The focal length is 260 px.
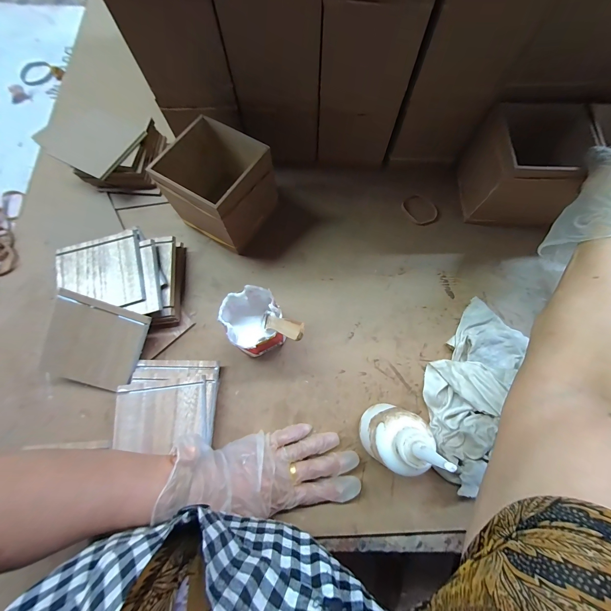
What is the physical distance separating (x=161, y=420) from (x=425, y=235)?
447mm

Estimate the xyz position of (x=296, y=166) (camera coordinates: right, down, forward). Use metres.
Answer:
(-0.017, -0.253, 0.469)

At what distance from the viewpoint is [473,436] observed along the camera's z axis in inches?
11.15

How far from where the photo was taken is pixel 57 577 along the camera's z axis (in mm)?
169

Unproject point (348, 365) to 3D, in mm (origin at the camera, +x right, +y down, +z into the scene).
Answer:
(58, 82, 350)

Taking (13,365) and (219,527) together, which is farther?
(13,365)

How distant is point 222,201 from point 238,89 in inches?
6.84

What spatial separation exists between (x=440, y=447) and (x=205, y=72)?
552 millimetres

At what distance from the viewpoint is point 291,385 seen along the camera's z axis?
13.50 inches

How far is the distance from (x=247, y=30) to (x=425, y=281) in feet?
1.28

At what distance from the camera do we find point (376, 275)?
392 millimetres

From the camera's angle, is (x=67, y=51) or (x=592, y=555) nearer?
(x=592, y=555)

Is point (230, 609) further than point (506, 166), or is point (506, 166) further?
point (506, 166)

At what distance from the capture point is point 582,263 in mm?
254

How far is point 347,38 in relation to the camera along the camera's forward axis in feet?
1.22

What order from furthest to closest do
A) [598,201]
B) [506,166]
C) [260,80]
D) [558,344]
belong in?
[260,80], [506,166], [598,201], [558,344]

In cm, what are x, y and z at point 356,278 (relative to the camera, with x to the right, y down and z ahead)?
(7.7, -4.1, 39.1)

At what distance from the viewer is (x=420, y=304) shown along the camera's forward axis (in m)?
0.37

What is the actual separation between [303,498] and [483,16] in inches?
27.26

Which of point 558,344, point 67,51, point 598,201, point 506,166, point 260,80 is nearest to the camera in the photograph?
point 558,344

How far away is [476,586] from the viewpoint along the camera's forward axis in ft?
0.51

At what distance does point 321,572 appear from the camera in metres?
0.18

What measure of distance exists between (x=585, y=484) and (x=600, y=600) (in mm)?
54
